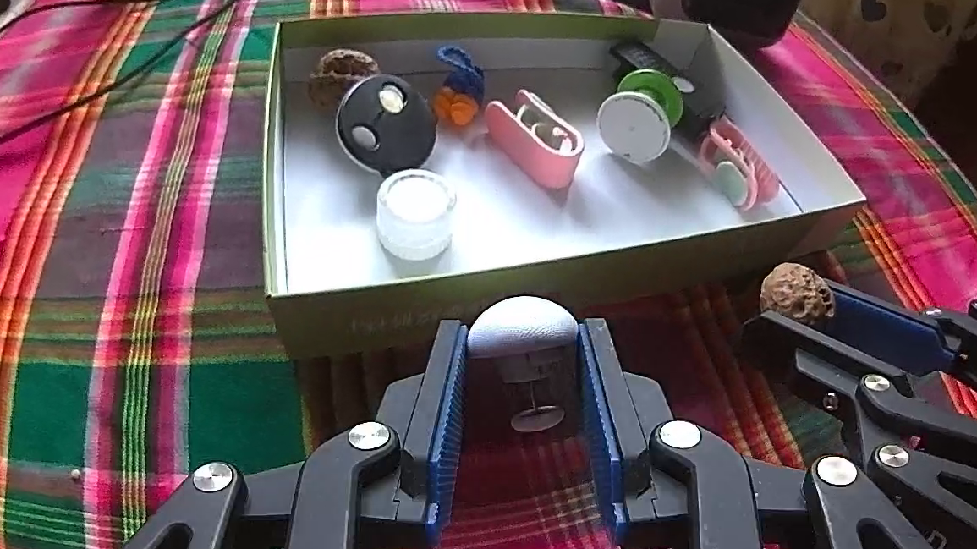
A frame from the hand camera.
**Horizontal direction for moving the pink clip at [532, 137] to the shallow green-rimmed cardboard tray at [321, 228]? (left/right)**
left

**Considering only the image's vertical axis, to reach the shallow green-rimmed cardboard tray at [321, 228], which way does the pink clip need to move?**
down

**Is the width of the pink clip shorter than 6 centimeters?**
yes

